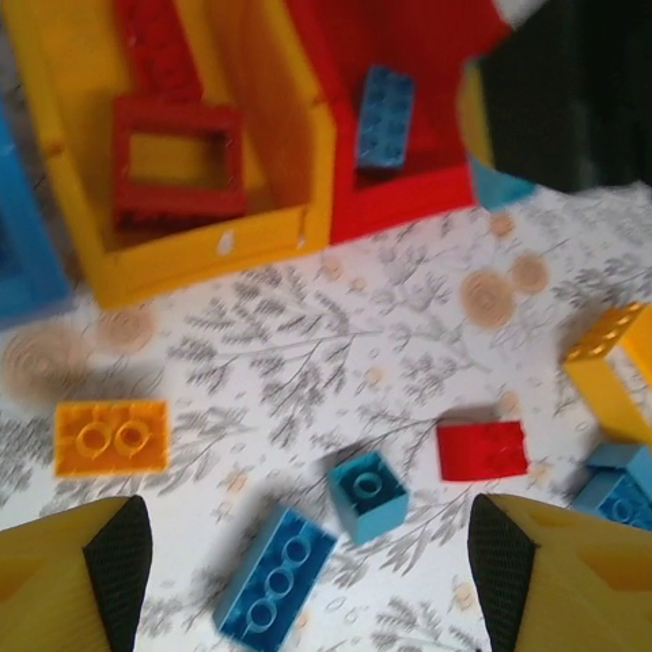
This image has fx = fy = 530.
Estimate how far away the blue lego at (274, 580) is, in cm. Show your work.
Actual span ~ 3.5 cm
Endpoints: (241, 563), (306, 598)
Span in pixels = sqrt((306 - 241)**2 + (598 - 563)**2) = 74 px
Distance from the camera = focal length * actual span / span in pixels = 530 * 3.5 / 74 = 25.1 cm
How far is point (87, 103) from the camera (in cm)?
28.1
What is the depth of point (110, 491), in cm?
25.5
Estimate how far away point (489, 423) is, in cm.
30.2
